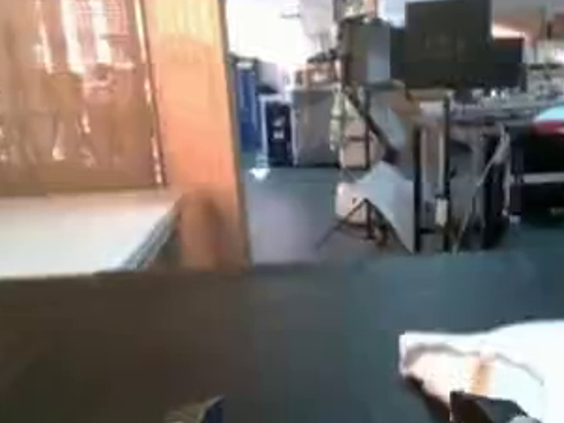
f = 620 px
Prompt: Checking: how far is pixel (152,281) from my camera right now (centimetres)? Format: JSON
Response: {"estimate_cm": 71.2}

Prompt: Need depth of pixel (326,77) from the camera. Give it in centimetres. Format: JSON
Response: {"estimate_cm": 675.0}

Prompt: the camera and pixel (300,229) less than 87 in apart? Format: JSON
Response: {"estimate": false}

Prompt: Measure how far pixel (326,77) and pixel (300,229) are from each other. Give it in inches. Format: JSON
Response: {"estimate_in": 118.4}

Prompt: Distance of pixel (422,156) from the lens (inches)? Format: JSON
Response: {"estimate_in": 140.8}

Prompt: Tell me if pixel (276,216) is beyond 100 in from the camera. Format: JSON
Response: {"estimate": true}

